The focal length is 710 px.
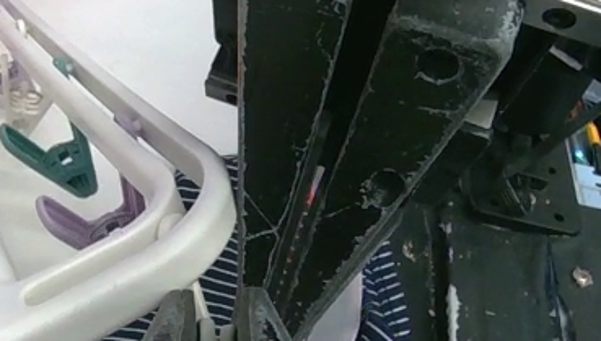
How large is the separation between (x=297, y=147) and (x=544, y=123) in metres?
0.344

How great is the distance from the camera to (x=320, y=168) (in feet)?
0.514

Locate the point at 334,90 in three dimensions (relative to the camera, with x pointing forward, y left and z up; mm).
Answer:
(146, -6, 16)

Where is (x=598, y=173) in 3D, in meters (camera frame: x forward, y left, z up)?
(0.487, -0.195, -0.003)

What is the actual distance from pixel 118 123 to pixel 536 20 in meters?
0.109

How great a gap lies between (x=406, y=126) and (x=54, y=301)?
77 mm

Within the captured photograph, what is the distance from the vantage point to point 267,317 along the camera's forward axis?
12.1 centimetres

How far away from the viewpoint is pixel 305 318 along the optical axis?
16.9 cm

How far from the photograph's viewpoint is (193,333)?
0.376ft

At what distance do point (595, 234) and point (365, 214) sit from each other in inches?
13.09

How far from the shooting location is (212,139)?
16.96 inches

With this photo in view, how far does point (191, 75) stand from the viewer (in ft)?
1.530

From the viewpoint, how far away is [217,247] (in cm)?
14.6

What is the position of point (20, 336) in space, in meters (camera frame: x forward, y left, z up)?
(0.126, 0.053, -0.031)

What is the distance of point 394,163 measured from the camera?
0.485 feet

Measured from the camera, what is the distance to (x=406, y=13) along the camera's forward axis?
0.406 feet

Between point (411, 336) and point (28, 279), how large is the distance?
0.877 feet
